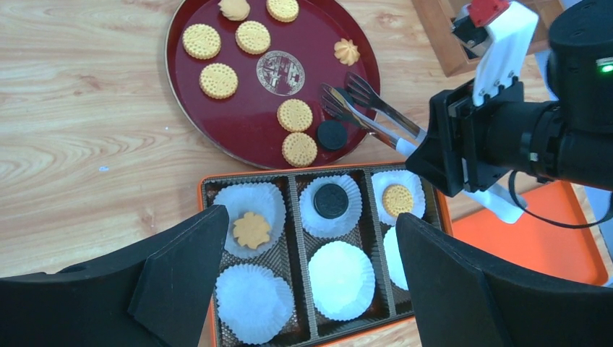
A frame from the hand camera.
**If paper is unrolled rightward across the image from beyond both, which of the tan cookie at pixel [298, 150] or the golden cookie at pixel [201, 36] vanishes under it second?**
the tan cookie

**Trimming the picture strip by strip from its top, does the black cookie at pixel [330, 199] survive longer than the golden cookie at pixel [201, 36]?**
yes

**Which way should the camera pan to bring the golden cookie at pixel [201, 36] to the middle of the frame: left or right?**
left

